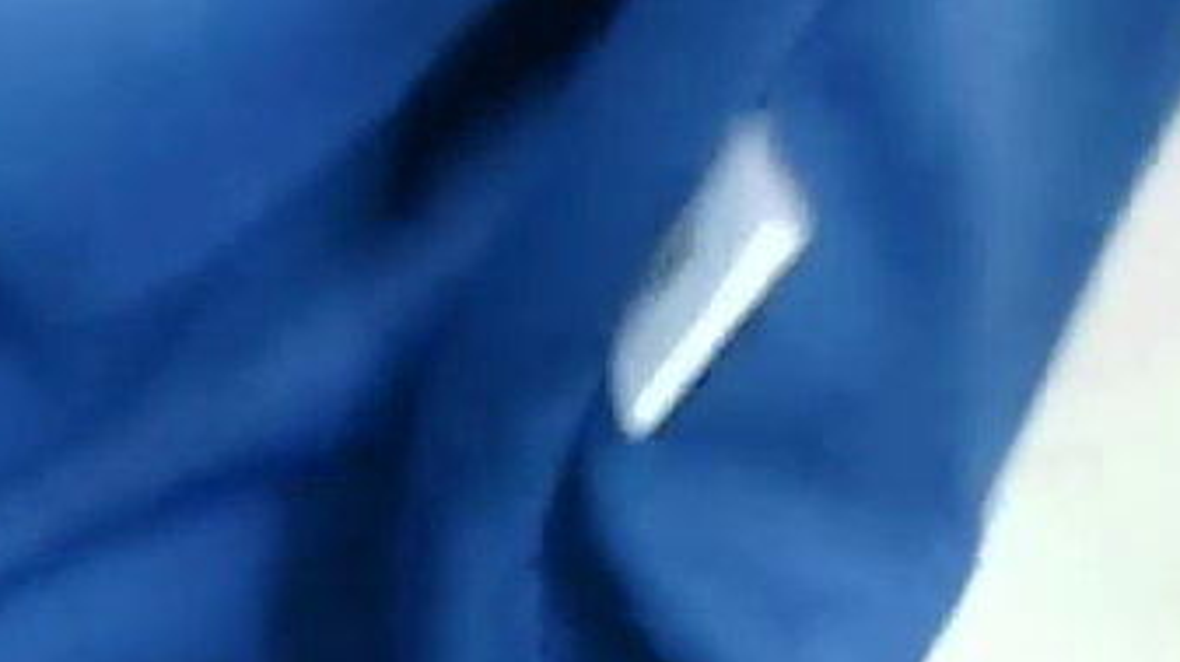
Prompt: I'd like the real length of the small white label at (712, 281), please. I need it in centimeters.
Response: I'd guess 2.4 centimeters.

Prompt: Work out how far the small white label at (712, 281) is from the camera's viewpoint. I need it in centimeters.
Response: Somewhere near 12.3 centimeters.

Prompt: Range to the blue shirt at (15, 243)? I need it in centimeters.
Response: It's roughly 11.6 centimeters from the lens.

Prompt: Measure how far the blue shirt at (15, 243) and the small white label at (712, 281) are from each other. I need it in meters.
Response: Best guess: 0.053 meters.

